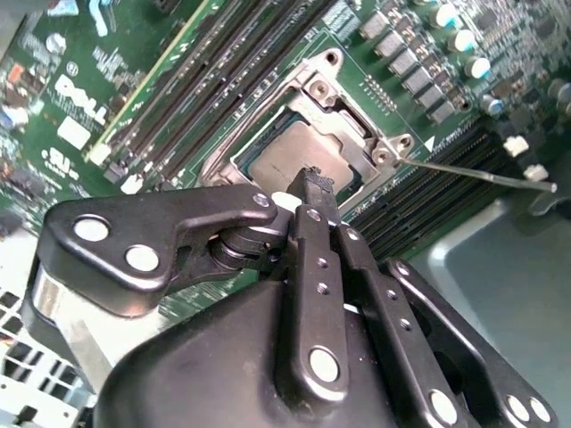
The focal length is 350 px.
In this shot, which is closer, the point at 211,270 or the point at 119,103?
the point at 211,270

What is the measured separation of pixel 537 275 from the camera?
0.523 ft

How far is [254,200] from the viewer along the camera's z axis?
11.1 centimetres

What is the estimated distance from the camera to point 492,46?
0.516ft

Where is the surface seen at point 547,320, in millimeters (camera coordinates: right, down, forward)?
(109, 45, 145)

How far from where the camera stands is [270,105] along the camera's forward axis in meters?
0.170

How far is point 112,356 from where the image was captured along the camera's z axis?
61 millimetres

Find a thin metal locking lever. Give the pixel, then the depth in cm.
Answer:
(475,172), 13.9 cm

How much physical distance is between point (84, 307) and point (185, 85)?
0.403ft

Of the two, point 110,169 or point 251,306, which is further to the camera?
point 110,169

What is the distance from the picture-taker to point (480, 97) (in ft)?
0.553

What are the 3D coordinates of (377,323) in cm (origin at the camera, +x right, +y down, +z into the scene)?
(2.3, 2.7, 8.5)

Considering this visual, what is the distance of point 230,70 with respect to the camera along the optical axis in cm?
16.0

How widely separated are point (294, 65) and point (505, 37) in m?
0.094

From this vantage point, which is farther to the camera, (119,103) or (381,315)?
(119,103)

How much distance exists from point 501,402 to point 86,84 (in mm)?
197

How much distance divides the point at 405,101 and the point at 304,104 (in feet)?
0.162

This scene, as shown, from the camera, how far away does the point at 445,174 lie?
0.604 feet
